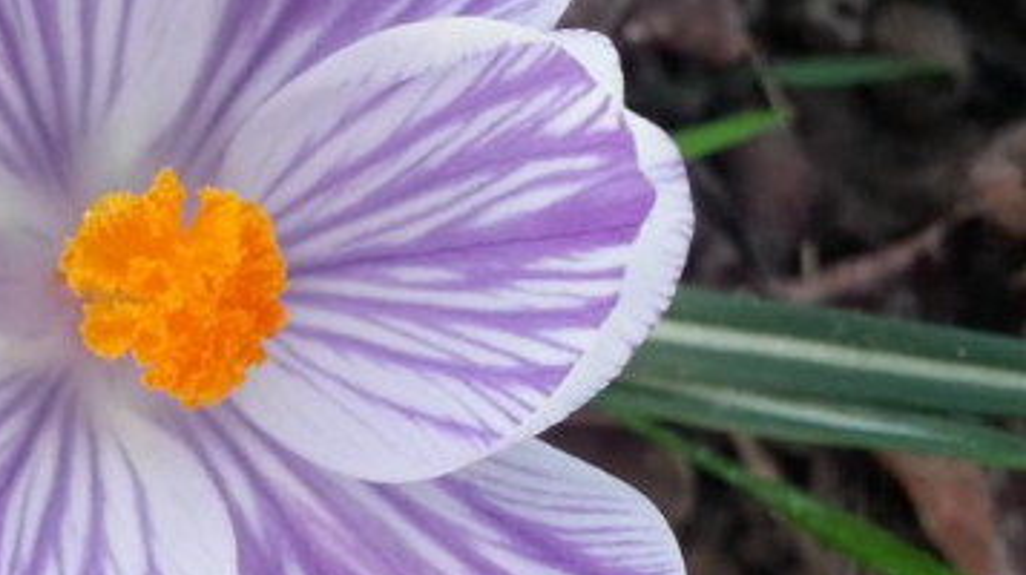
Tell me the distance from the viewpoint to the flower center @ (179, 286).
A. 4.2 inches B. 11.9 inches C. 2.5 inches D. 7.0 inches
D
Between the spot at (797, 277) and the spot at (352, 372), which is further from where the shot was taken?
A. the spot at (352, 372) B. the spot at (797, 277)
B
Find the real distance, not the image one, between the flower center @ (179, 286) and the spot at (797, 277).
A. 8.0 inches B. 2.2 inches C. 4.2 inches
C
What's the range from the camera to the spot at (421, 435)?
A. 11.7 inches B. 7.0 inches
B
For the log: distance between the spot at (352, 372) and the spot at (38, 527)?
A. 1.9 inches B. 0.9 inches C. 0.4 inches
B
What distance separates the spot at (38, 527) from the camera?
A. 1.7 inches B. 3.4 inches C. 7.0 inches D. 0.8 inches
C
